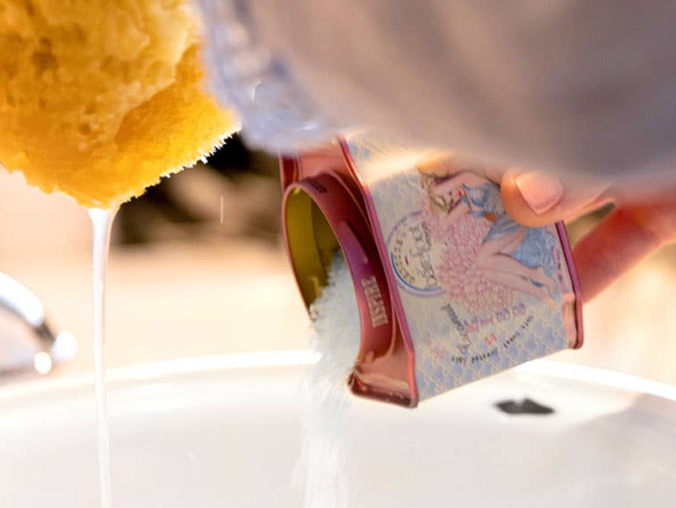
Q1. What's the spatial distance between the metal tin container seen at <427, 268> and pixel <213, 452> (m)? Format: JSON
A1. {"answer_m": 0.129}

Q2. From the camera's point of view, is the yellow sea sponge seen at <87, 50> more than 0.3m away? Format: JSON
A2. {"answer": true}

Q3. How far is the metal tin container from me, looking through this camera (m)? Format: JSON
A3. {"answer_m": 0.743}

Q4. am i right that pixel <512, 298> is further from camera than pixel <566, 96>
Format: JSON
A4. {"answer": true}

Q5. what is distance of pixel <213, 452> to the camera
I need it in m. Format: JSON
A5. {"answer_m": 0.808}

